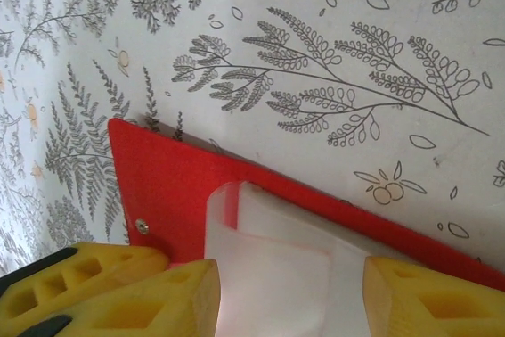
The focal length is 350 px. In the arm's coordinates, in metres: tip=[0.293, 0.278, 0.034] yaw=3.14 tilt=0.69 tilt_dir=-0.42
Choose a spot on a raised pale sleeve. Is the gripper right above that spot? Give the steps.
Raised pale sleeve: pixel (276, 285)
Spot straight below the gripper: (320, 253)
Error right in the image: about -0.017 m
Error up in the image: about -0.016 m
Image right, in the arm's axes = (cos(yaw), sin(yaw)) = (cos(3.14), sin(3.14)) = (-1.000, 0.002)
Image up, in the arm's axes = (-sin(yaw), cos(yaw)) = (-0.002, -1.000)
Move = error right * image right + error up * image up = -0.017 * (-1.000, 0.002) + (-0.016) * (-0.002, -1.000) = (0.017, 0.016) m
Target = tip + move = (0.293, 0.278) + (0.017, 0.016) = (0.310, 0.294) m
Distance to move = sqrt(0.017^2 + 0.016^2) = 0.023 m
Lined up (within 0.02 m)? 0.023 >= 0.02, so no
